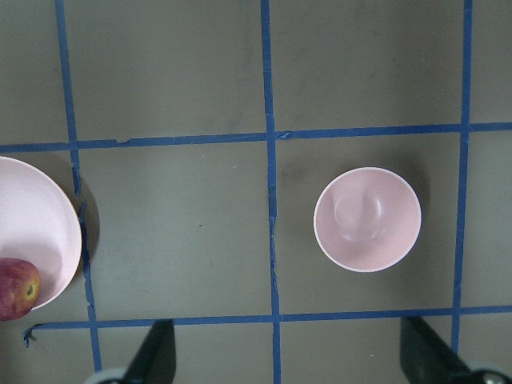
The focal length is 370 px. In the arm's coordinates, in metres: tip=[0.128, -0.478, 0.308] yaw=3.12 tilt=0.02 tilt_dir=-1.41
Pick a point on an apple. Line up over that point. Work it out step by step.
Apple: pixel (20, 279)
Going straight down, the gripper lands at: (270, 218)
Gap right in the image ≈ -0.287 m
Gap up in the image ≈ -0.057 m
Image right, in the arm's axes = (cos(yaw), sin(yaw)) = (cos(3.12), sin(3.12)) = (-1.000, 0.022)
Image up, in the arm's axes = (-sin(yaw), cos(yaw)) = (-0.022, -1.000)
Move = gap right × image right + gap up × image up = -0.287 × (-1.000, 0.022) + (-0.057) × (-0.022, -1.000) = (0.288, 0.051) m
New position = tip + move = (0.128, -0.478) + (0.288, 0.051) = (0.416, -0.427) m
Length of the move = √(0.288² + 0.051²) = 0.292 m
Already lined up (within 0.02 m)? 0.292 ≥ 0.02, so no
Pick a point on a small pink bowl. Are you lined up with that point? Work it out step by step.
Small pink bowl: pixel (366, 222)
Going straight down, the gripper lands at: (270, 218)
Gap right in the image ≈ 0.118 m
Gap up in the image ≈ -0.005 m
Image right, in the arm's axes = (cos(yaw), sin(yaw)) = (cos(3.12), sin(3.12)) = (-1.000, 0.022)
Image up, in the arm's axes = (-sin(yaw), cos(yaw)) = (-0.022, -1.000)
Move = gap right × image right + gap up × image up = 0.118 × (-1.000, 0.022) + (-0.005) × (-0.022, -1.000) = (-0.118, 0.008) m
New position = tip + move = (0.128, -0.478) + (-0.118, 0.008) = (0.010, -0.470) m
Length of the move = √((-0.118)² + 0.008²) = 0.118 m
Lined up (within 0.02 m)? 0.118 ≥ 0.02, so no
